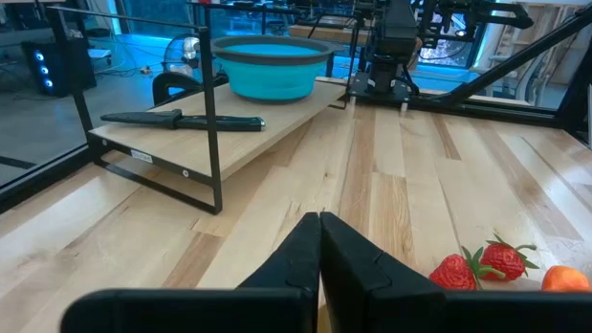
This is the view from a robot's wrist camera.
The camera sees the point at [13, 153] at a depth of 79.6 in.
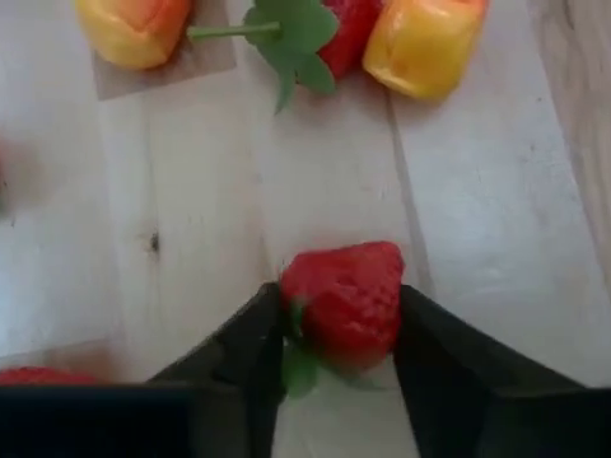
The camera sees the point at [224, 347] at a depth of 2.7 in.
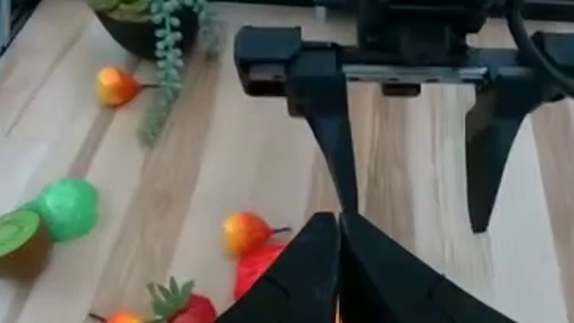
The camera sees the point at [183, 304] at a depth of 12.4 in.
